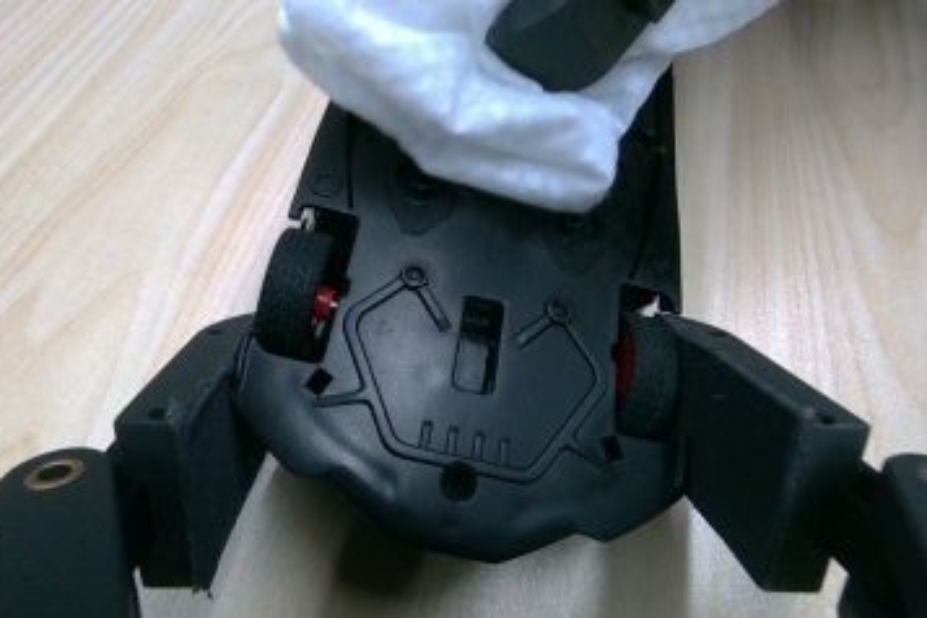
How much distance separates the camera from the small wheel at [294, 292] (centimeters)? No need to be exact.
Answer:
Roughly 8 cm.
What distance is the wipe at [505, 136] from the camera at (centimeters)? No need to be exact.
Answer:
That's 8 cm.
